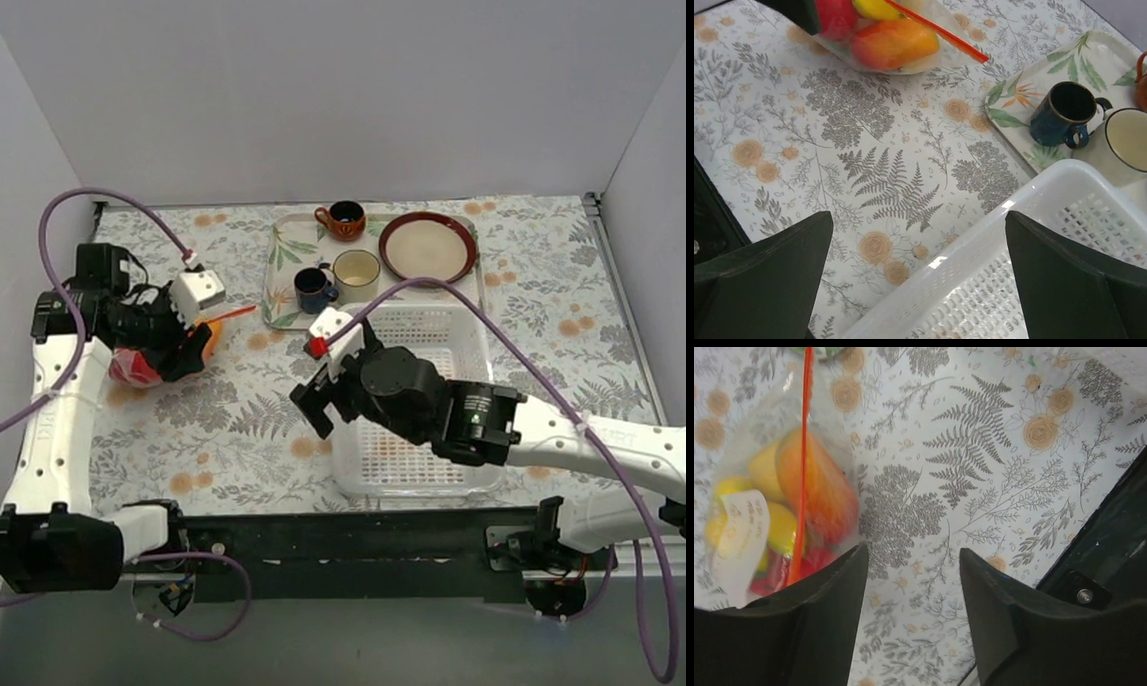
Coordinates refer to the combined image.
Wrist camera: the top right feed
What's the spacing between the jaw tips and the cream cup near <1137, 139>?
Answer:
375 mm
